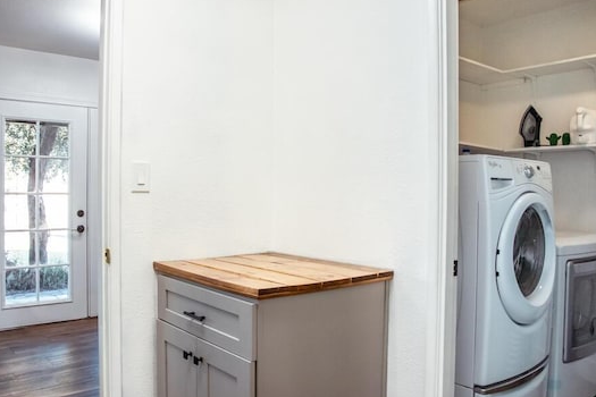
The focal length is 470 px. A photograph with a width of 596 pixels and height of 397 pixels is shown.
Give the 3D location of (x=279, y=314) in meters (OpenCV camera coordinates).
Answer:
(-0.06, 0.36, 1.45)

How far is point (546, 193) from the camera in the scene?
2.34 m

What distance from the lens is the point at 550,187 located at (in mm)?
2390

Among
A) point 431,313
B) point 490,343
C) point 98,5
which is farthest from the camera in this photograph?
point 98,5

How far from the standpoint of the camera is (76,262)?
429 centimetres

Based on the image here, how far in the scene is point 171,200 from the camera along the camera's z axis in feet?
6.49

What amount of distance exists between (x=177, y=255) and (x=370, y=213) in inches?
32.7

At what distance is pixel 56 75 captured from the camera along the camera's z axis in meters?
4.15

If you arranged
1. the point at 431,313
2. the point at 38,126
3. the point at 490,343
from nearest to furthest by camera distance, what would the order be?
the point at 431,313
the point at 490,343
the point at 38,126

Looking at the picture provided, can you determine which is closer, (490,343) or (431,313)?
(431,313)

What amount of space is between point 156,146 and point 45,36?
8.22 ft

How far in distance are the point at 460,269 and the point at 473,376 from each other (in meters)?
0.44

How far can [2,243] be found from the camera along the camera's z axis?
12.9ft

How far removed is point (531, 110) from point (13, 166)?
413 cm

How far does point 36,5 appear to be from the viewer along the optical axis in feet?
9.96

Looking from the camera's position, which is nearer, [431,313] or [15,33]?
[431,313]

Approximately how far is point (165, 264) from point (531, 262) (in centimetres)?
173

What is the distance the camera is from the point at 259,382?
4.65ft

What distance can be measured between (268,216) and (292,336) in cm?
92

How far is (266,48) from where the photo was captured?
91.2 inches

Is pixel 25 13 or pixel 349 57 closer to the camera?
pixel 349 57

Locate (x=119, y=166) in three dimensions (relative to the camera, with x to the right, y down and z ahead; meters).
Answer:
(-0.70, -0.13, 1.83)

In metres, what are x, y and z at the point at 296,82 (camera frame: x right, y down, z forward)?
(-0.01, -0.55, 2.23)
